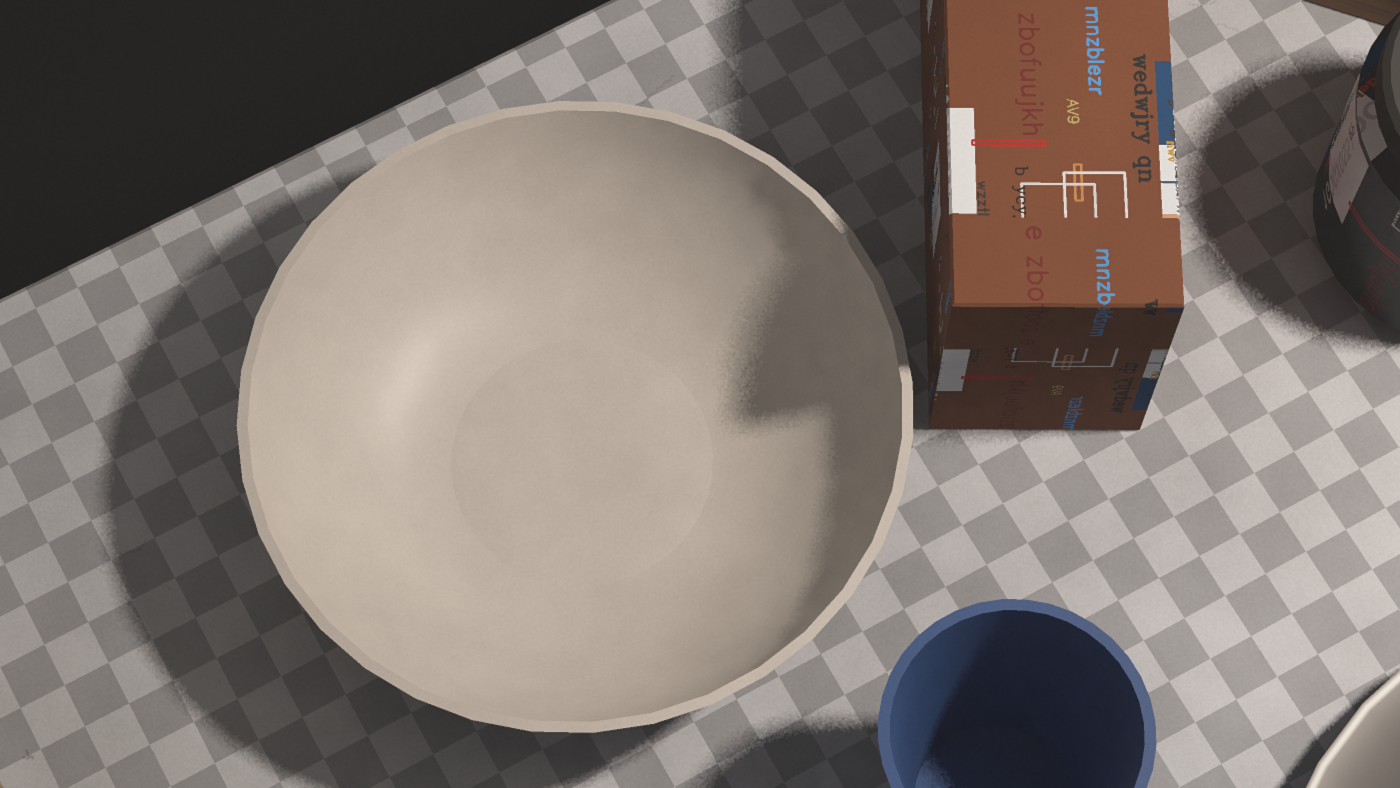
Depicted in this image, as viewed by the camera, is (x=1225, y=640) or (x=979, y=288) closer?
(x=979, y=288)

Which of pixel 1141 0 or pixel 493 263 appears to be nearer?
pixel 1141 0

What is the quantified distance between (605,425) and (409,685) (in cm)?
11.4

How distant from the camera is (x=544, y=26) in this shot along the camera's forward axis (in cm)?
197.7

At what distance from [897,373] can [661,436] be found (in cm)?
8.0

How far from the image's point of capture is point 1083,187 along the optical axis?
0.83 metres

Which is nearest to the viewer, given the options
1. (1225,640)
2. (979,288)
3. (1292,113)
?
(979,288)

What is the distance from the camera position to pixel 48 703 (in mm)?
881

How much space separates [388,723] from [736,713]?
99mm

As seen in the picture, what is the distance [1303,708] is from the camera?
0.88m

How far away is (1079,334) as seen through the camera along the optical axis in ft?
2.76

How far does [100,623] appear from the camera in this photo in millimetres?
890

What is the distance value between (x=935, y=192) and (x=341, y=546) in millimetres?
196

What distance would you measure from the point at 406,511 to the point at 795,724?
0.419ft

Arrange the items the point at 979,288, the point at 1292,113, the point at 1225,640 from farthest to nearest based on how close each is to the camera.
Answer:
the point at 1292,113, the point at 1225,640, the point at 979,288

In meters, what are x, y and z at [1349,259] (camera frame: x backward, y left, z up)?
(-0.904, -0.189, 0.039)

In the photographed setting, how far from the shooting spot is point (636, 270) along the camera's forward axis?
0.92 m

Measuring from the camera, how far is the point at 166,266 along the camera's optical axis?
3.052 feet

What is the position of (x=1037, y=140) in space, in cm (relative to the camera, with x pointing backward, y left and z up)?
(-84.0, -9.1, 6.9)

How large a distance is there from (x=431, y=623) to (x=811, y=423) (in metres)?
0.12

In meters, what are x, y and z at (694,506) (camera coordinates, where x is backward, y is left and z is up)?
(-0.898, 0.002, -0.033)

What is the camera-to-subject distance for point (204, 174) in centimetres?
194.1

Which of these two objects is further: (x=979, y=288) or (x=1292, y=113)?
(x=1292, y=113)
